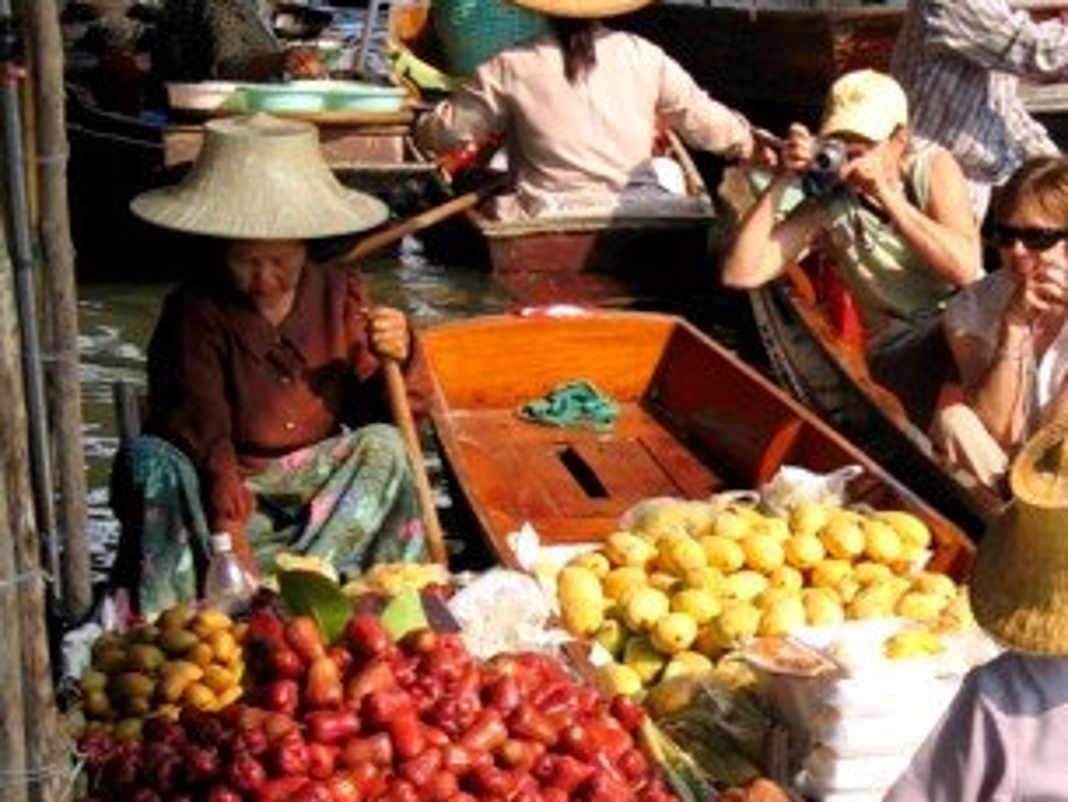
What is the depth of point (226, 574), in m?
6.822
